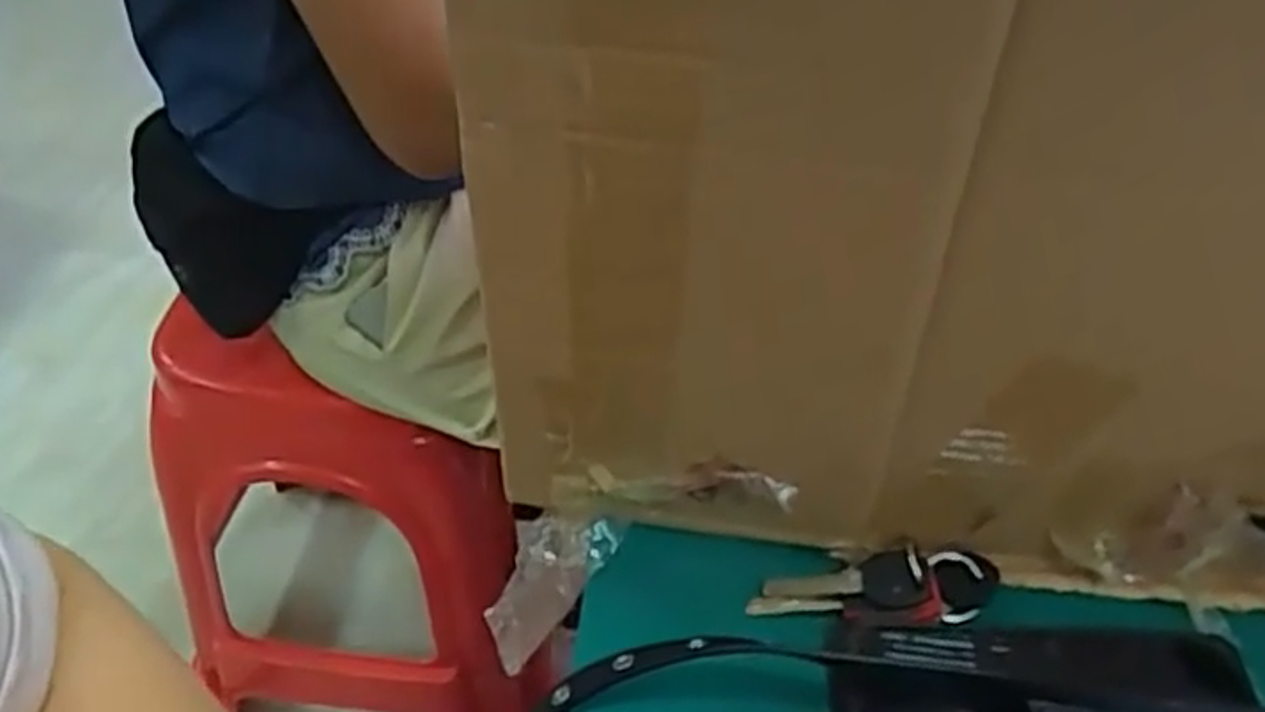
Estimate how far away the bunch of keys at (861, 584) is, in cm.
46.7
